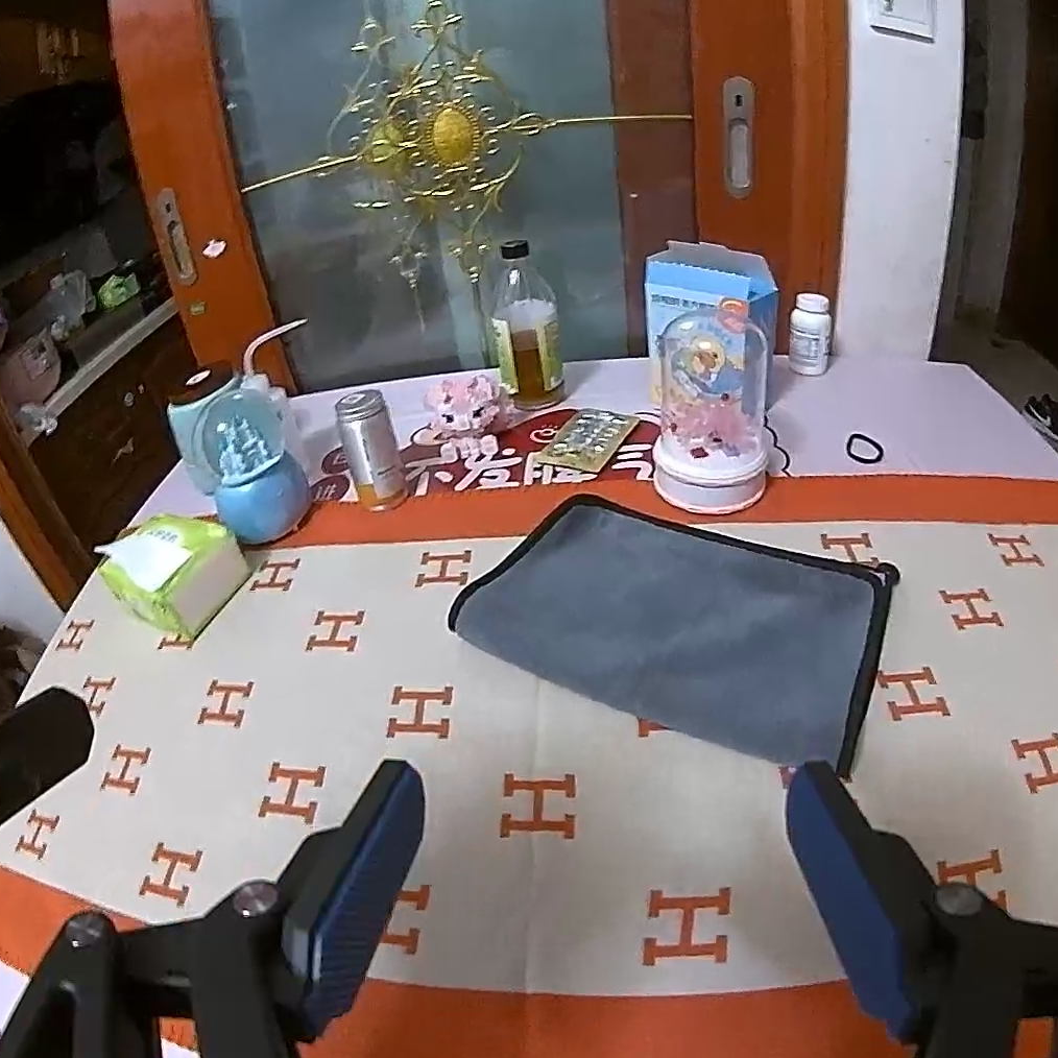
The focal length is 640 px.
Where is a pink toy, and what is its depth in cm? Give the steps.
Position in the image: (465, 403)
Edge pixels: (430, 423), (504, 411)
Apparent size = √((504 - 430)² + (423 - 411)²) = 75 px
True size ≈ 7.8 cm
Depth = focal length · true size / apparent size = 640 · 7.8 / 75 = 66.6 cm
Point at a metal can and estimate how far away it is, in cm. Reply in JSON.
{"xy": [361, 412], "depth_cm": 53.3}
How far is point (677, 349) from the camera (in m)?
0.484
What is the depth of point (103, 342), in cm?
126.2
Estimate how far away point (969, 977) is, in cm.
6.3
